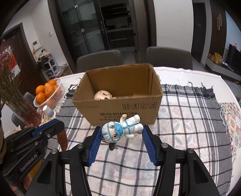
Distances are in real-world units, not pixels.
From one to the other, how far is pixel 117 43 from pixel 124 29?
1.874 feet

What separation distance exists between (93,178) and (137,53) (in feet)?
5.67

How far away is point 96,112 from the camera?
254 mm

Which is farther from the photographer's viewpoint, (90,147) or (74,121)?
(74,121)

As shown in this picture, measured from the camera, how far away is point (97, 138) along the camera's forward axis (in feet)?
0.31

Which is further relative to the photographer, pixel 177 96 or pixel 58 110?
pixel 58 110

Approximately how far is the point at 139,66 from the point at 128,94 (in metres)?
0.14

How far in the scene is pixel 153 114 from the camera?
247mm

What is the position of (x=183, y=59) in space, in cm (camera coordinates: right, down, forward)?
(44.3, -32.3, 50.8)

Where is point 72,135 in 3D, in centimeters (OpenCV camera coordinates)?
(-20.0, 12.7, 32.2)

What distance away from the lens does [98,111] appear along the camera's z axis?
248 mm

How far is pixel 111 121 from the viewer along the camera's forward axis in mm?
111

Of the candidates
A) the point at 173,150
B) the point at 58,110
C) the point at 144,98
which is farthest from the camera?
the point at 58,110

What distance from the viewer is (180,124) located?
0.28 meters

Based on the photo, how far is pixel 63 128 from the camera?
0.13 metres

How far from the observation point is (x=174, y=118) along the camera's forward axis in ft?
1.00

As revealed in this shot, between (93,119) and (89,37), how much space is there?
4.885 ft
